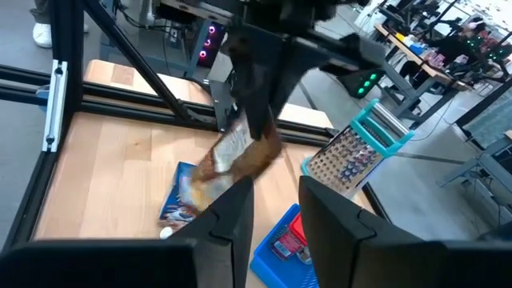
The gap between the jaw tips and the blue basket located at x=282, y=269 is about 41.7 cm.
